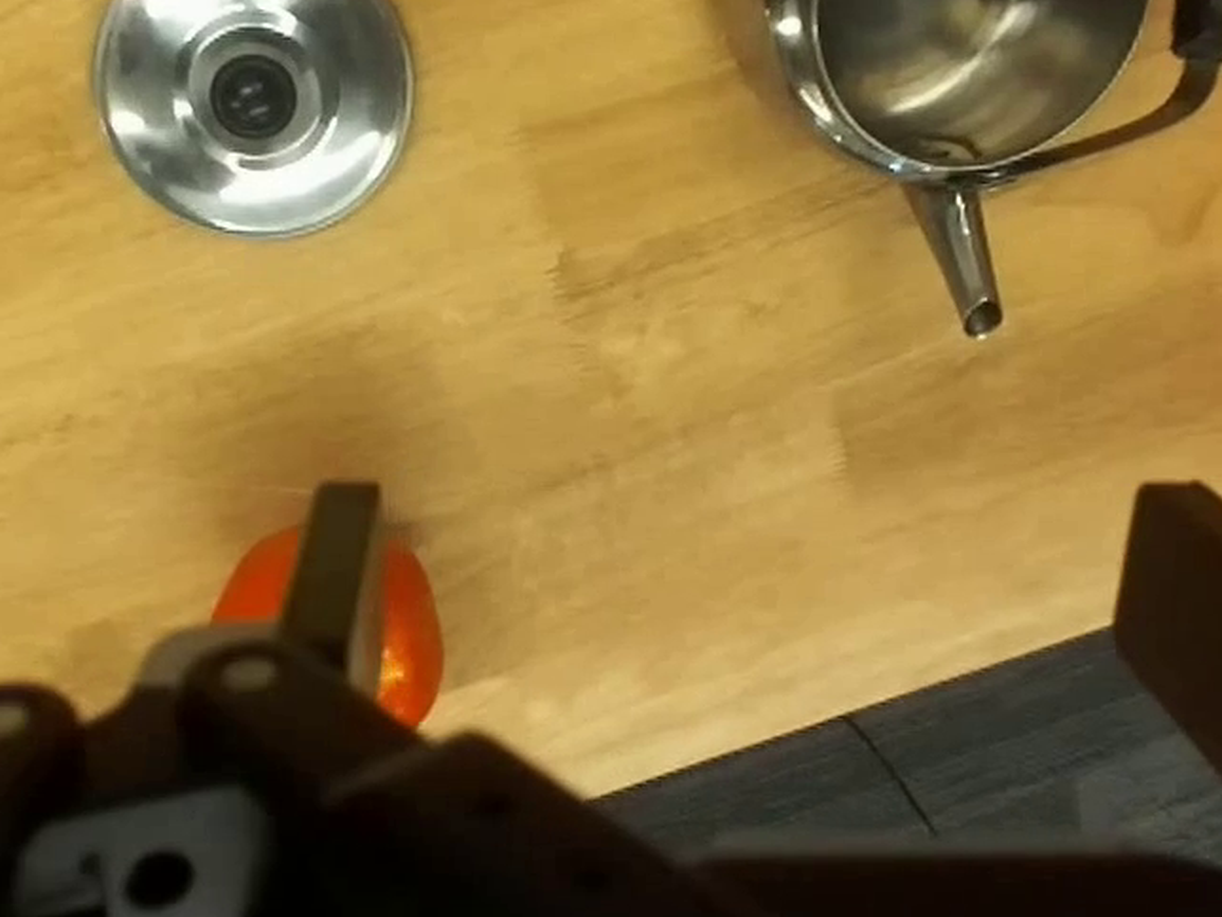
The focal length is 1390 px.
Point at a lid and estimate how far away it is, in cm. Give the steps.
Location: (252, 48)
Edge pixels: (93, 80), (410, 80)
Size in pixels = 410 - 93 = 317 px
Real size: about 9.4 cm
Depth = focal length * real size / size in pixels = 1390 * 9.4 / 317 = 41.2 cm
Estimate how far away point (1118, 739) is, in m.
1.637
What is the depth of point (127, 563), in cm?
49.4
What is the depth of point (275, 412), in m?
0.478
